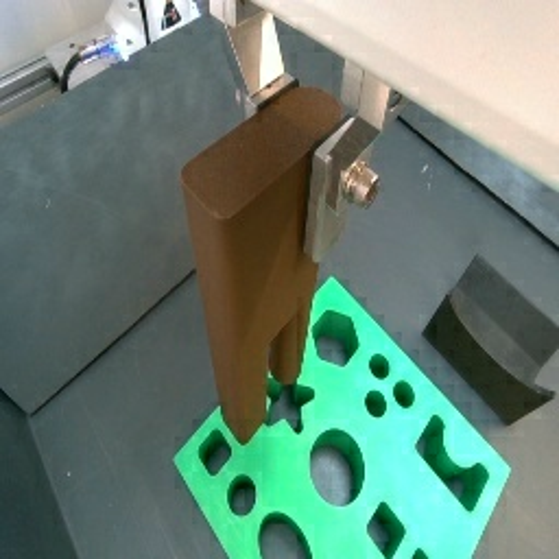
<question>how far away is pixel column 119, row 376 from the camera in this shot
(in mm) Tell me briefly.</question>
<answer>Its depth is about 406 mm.</answer>
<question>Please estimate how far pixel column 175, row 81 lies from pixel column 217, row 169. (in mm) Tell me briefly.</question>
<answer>Close to 356 mm.</answer>
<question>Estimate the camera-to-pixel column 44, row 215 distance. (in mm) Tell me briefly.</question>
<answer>Its depth is about 361 mm.</answer>
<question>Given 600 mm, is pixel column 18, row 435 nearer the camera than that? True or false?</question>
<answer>true</answer>
